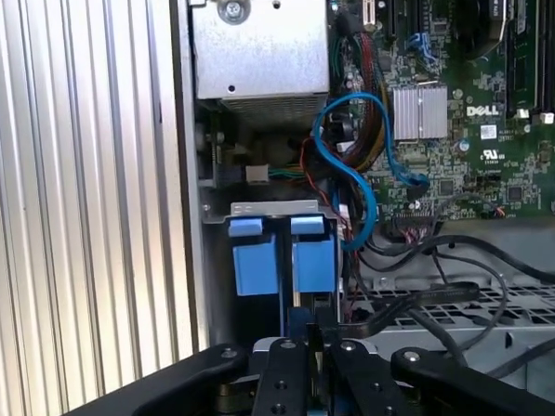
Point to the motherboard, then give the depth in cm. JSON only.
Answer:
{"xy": [484, 101], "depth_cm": 30.2}

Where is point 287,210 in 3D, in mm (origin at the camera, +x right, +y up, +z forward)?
(5, -1, 184)

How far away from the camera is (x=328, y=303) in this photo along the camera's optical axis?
0.629 ft

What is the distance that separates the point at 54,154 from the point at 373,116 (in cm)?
29.6

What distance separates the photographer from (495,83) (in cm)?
30.0

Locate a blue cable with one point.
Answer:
(342, 167)

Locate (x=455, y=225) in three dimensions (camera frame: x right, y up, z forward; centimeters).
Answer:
(15.7, -1.5, 32.1)

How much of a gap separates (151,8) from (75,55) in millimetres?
83

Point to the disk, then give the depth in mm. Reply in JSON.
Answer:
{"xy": [313, 266], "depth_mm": 186}

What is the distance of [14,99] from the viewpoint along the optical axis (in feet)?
1.136

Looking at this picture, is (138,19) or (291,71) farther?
(138,19)

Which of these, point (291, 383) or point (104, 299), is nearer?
point (291, 383)

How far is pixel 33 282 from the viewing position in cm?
36.6

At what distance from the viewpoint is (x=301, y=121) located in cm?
25.2

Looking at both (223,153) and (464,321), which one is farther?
(464,321)

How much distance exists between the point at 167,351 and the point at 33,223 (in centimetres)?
18.2

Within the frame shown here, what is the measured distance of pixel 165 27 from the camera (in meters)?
0.334

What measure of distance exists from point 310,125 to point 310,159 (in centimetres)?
4.2

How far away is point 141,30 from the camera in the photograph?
0.335m

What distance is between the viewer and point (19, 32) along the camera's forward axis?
339mm
